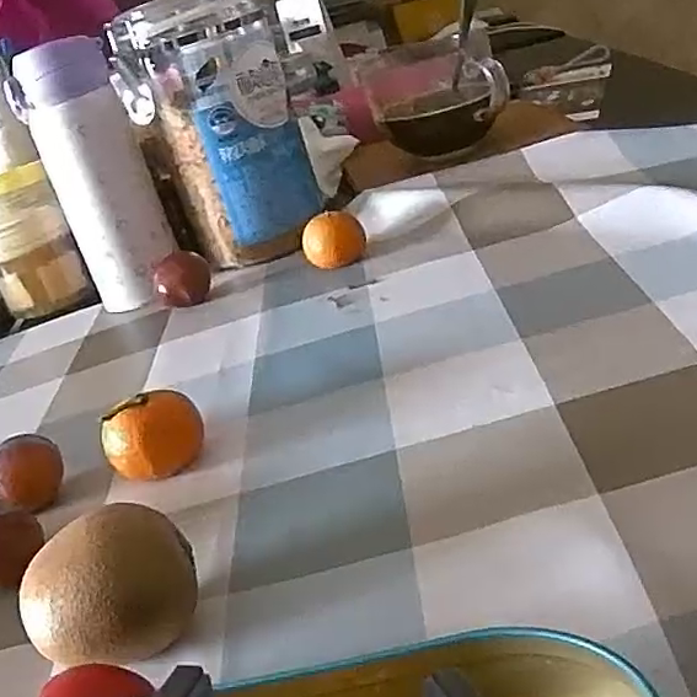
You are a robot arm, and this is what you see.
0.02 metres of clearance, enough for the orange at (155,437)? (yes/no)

No.

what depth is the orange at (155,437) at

37.9 centimetres.

